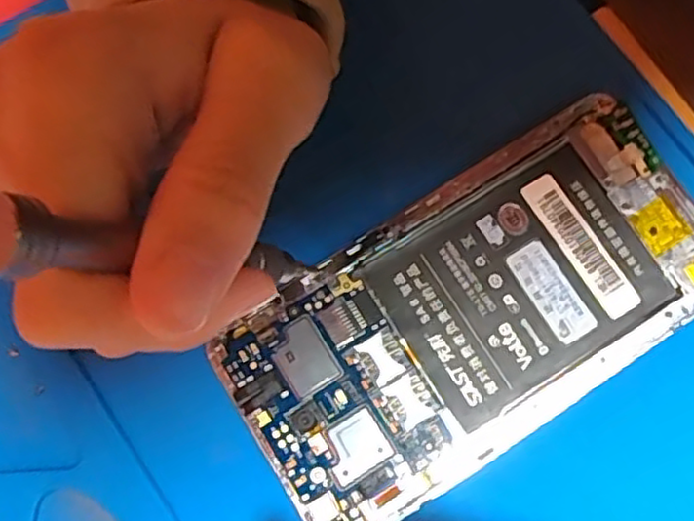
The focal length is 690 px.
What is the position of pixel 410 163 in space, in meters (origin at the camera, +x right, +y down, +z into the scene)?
(0.020, -0.030, 0.211)

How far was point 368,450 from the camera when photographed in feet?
0.598

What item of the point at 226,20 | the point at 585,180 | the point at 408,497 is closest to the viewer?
the point at 226,20

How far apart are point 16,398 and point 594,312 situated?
16.3cm

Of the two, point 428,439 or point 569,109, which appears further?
point 569,109

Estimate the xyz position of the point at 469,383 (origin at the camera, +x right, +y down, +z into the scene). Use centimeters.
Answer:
(3.4, 3.4, 19.0)

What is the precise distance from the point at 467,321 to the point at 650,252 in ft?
0.188

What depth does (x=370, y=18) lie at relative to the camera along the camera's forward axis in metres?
0.224

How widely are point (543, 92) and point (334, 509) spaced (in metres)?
0.139

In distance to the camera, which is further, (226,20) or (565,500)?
(565,500)

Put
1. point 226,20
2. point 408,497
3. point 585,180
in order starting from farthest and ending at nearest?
point 585,180 → point 408,497 → point 226,20

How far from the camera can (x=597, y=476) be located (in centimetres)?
19.0

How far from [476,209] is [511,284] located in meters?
0.024

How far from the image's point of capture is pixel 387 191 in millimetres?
208

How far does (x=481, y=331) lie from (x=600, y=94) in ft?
0.266

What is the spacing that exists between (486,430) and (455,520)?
27 mm

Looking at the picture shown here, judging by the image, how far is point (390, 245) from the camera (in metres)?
0.198

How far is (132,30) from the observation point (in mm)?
124

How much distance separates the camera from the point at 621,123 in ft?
0.658

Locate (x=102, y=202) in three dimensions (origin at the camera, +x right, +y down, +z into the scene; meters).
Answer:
(-0.040, -0.009, 0.114)

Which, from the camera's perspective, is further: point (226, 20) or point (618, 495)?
point (618, 495)

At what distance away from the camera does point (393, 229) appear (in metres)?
0.200

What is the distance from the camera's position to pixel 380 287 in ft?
0.643
